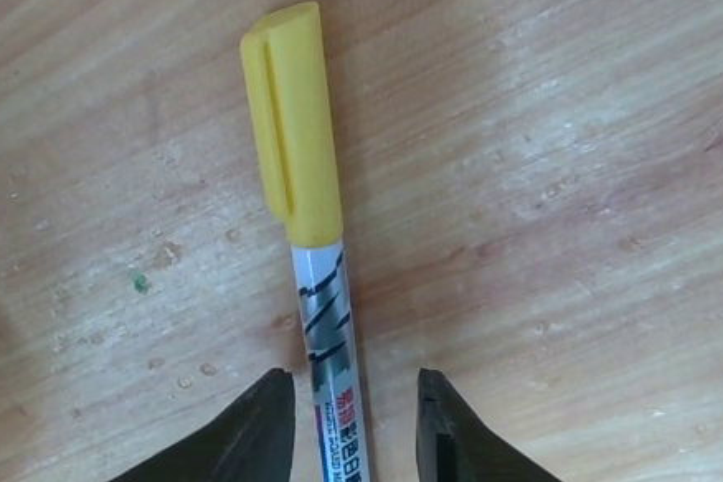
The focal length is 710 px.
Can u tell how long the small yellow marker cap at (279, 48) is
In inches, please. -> About 1.6 in.
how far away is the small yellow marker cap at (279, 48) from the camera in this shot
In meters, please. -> About 0.116 m.
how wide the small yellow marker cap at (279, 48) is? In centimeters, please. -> About 1.3 cm.
